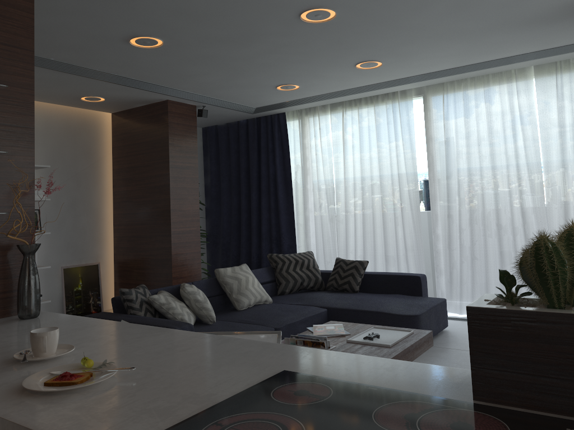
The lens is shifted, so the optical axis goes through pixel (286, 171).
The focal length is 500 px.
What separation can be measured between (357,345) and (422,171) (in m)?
3.11

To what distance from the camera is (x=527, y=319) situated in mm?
1037

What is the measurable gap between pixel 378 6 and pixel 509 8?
0.95 metres

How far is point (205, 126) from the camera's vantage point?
746cm

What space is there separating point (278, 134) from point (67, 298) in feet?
10.9

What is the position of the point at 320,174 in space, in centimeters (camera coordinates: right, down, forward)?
(43, 5, 644)

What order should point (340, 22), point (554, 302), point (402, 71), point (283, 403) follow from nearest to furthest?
point (554, 302)
point (283, 403)
point (340, 22)
point (402, 71)

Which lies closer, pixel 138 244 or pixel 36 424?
pixel 36 424

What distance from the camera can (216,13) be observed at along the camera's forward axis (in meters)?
3.33

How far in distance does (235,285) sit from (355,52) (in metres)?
2.38

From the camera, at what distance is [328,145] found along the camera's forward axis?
639cm

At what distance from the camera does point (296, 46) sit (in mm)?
4076

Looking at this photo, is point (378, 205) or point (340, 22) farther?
point (378, 205)

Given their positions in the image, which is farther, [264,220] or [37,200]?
[264,220]

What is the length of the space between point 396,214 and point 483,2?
2.98 meters

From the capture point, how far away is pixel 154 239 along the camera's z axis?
5.70 meters

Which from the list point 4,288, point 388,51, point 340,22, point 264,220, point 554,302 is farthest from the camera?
point 264,220

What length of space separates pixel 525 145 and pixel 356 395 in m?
4.54

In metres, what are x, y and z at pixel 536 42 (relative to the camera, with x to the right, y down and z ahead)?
(2.14, -1.10, 4.26)

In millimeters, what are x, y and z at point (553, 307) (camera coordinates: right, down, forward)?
(564, 290, 1048)

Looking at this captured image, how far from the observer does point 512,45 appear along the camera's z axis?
14.1 feet

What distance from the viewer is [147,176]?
229 inches

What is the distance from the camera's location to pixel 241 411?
3.54 ft
